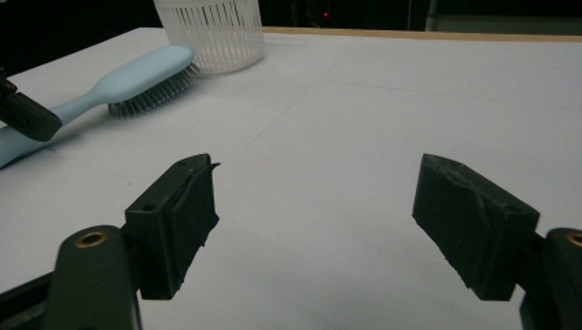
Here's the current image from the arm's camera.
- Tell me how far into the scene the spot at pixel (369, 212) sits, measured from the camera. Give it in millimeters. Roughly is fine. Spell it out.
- One hundred seventy-seven millimetres.
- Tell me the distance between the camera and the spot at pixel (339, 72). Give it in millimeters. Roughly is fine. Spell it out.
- Three hundred forty millimetres.
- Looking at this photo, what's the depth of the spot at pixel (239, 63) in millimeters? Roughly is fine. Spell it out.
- Three hundred seventy-three millimetres.
